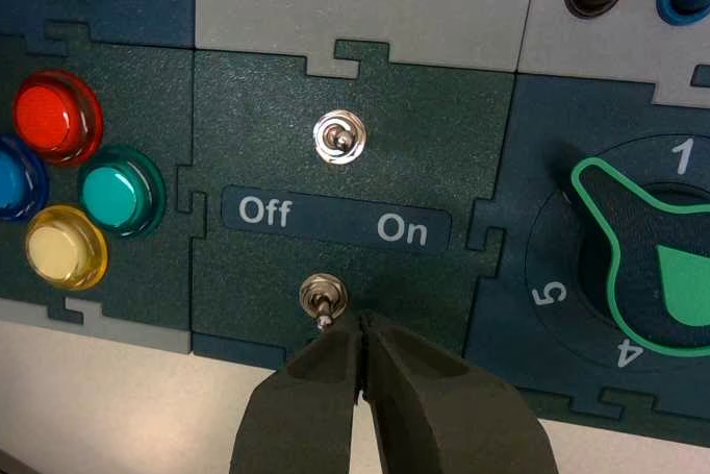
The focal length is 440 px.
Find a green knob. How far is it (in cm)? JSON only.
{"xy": [677, 267], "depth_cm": 11.0}
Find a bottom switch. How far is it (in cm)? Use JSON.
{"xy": [324, 300], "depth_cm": 15.1}
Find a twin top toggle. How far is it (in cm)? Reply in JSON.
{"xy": [339, 136], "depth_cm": 13.9}
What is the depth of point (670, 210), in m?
0.11
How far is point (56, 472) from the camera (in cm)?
32.4
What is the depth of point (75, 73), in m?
0.15
